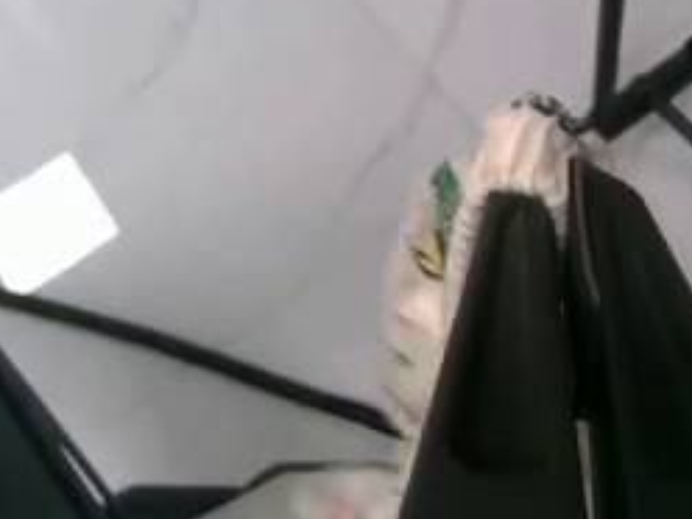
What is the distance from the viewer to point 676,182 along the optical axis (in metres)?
0.99

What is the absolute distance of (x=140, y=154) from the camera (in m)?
1.12

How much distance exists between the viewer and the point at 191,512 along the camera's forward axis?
0.73 metres

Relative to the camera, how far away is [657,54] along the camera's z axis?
3.475 ft

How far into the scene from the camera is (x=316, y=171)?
1072mm

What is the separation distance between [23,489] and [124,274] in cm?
59.2

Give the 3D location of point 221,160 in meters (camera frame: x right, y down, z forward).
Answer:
(-0.142, -0.119, 1.100)

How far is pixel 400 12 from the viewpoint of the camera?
3.735 ft

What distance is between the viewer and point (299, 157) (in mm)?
1083

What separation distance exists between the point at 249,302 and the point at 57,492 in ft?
1.80

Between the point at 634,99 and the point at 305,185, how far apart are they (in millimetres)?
396

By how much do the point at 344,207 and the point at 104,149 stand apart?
1.011 ft

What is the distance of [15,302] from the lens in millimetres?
1081

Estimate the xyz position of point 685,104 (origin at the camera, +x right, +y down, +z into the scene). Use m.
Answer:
(0.403, -0.185, 1.026)

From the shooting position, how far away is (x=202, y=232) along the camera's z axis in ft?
3.51

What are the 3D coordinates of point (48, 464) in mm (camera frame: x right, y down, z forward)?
(-149, 104, 492)

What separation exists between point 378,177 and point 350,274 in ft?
0.40

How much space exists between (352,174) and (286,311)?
0.584 ft
